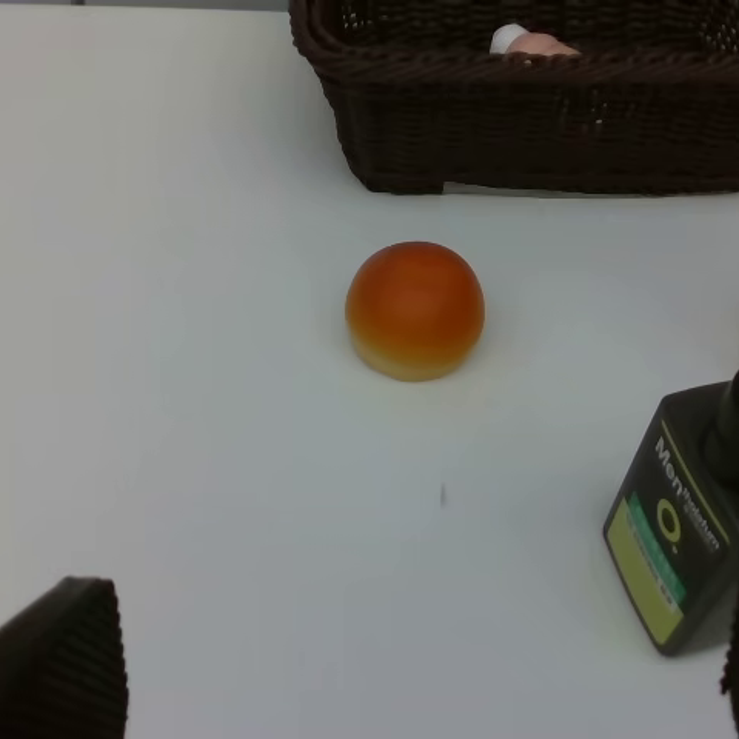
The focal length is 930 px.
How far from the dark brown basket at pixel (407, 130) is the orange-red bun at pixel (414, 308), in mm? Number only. 109
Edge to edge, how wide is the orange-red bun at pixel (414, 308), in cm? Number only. 7
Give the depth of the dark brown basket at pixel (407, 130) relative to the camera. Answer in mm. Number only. 476
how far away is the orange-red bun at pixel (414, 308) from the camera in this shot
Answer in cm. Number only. 42
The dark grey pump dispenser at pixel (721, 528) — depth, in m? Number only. 0.31
